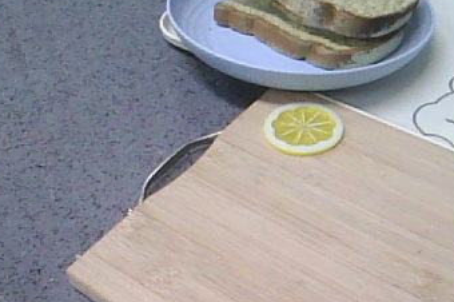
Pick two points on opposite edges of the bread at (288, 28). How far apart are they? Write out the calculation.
True size ≈ 15.3 cm
Edges: (216, 8), (386, 55)
Size in pixels = √((386 - 216)² + (55 - 8)²) = 176 px
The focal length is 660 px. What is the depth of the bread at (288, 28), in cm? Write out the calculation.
Distance from the camera = focal length · true size / size in pixels = 660 · 15.3 / 176 = 57.4 cm
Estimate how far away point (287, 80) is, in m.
0.493
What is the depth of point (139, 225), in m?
0.432
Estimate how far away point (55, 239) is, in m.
0.449
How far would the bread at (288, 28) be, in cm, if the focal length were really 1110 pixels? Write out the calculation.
Distance from the camera = focal length · true size / size in pixels = 1110 · 15.3 / 176 = 96.5 cm
